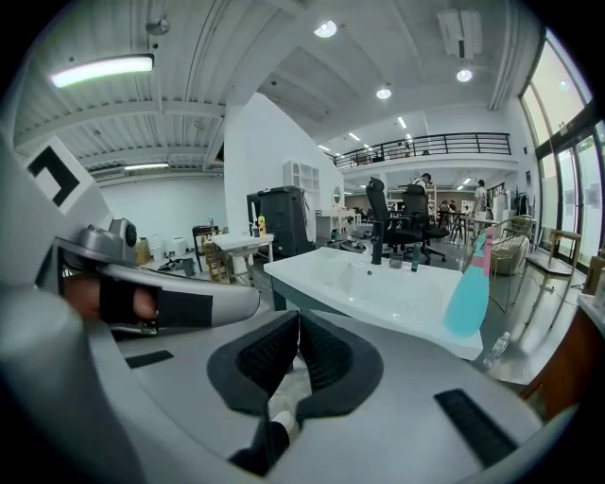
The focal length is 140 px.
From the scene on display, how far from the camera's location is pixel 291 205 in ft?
5.80

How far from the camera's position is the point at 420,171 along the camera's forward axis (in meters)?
4.33

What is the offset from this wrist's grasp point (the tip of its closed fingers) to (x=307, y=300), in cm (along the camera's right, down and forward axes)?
(2.8, 13.9, 32.0)

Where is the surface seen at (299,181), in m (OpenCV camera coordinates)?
(-0.041, -1.361, 3.201)

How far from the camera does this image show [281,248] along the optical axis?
185.5 centimetres

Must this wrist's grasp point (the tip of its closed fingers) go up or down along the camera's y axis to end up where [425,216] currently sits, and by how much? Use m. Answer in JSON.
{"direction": "up", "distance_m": 0.382}

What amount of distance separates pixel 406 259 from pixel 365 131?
22.815 ft

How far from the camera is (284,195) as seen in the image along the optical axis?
1.75 meters

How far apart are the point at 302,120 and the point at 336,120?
1.54m

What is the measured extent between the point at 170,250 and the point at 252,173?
3867 mm

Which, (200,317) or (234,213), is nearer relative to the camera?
(200,317)

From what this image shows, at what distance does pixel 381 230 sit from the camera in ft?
1.75

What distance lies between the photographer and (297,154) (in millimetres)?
3310

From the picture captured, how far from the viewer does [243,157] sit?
1.70 m

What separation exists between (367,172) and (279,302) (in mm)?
6727

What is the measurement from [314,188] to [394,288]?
11.471 feet

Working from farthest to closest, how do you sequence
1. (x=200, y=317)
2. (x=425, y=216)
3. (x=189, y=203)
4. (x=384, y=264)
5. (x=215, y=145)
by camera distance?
(x=189, y=203) → (x=215, y=145) → (x=425, y=216) → (x=384, y=264) → (x=200, y=317)

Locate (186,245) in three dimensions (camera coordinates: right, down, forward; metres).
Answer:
(-3.737, 0.207, 3.936)

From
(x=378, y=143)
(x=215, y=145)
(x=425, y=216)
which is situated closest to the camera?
(x=425, y=216)

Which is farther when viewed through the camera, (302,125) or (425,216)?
(302,125)

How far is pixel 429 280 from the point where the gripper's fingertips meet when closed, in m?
0.52

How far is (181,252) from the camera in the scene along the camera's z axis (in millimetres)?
3702

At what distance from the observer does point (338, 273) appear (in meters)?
0.59

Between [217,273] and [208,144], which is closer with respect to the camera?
[217,273]

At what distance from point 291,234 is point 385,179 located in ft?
18.37

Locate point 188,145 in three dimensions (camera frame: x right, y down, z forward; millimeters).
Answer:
(-2717, -2275, 2537)

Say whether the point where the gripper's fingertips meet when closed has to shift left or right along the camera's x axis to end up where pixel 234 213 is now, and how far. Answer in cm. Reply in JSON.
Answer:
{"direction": "left", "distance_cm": 87.1}
